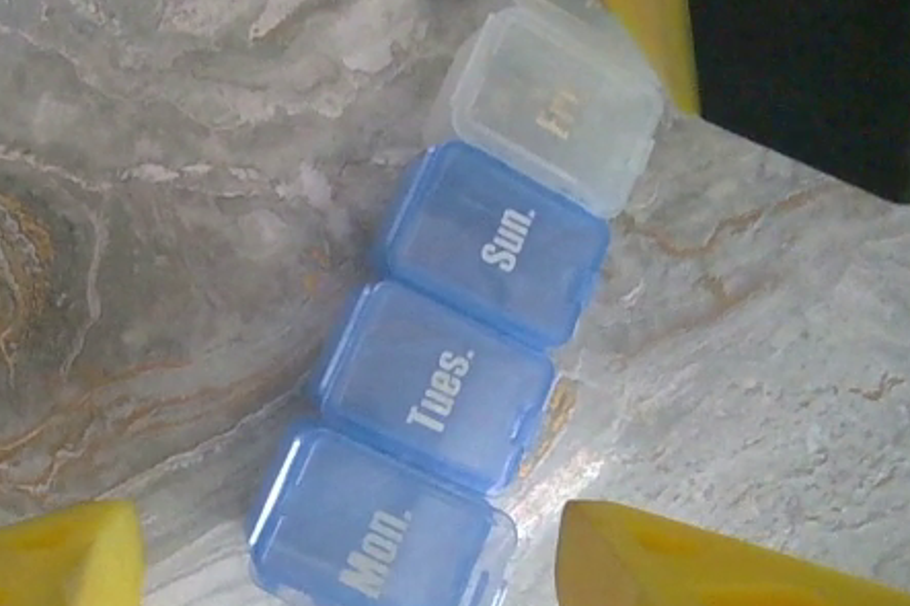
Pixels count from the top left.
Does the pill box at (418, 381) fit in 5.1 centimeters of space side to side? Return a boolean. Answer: True
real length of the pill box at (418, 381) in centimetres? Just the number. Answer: 4.2
